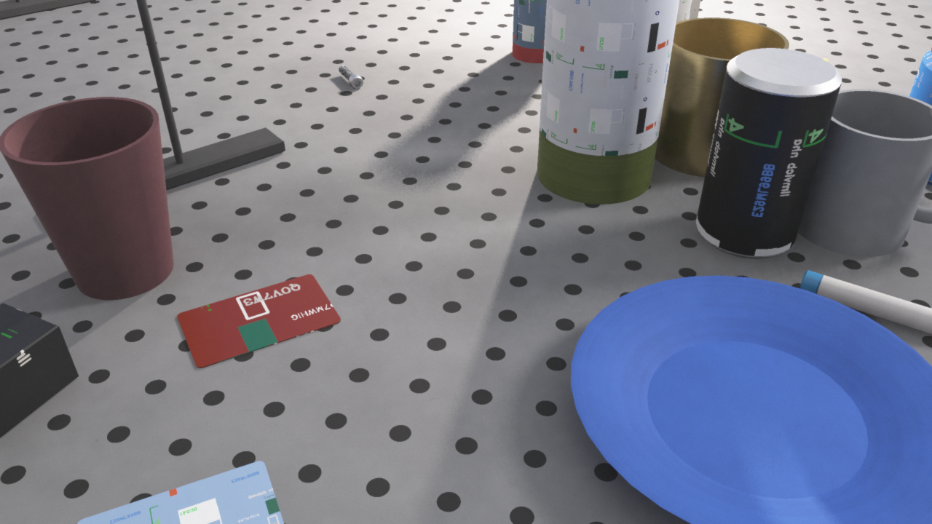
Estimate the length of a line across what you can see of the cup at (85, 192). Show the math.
Physical span ≈ 12.3 cm
Edge pixels: (76, 99), (96, 299)
Span in pixels = sqrt((96 - 76)^2 + (299 - 99)^2) = 201 px
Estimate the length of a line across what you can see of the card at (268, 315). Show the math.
Physical span ≈ 8.5 cm
Edge pixels: (187, 342), (326, 296)
Span in pixels = sqrt((326 - 187)^2 + (342 - 296)^2) = 146 px
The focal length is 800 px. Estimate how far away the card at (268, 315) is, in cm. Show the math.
Depth = focal length * physical span / span in pixels = 800 * 8.5 / 146 = 46.6 cm
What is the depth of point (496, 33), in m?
0.868
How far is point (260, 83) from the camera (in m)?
0.762
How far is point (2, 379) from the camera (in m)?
0.398
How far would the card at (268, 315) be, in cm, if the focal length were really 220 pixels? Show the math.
Depth = focal length * physical span / span in pixels = 220 * 8.5 / 146 = 12.8 cm
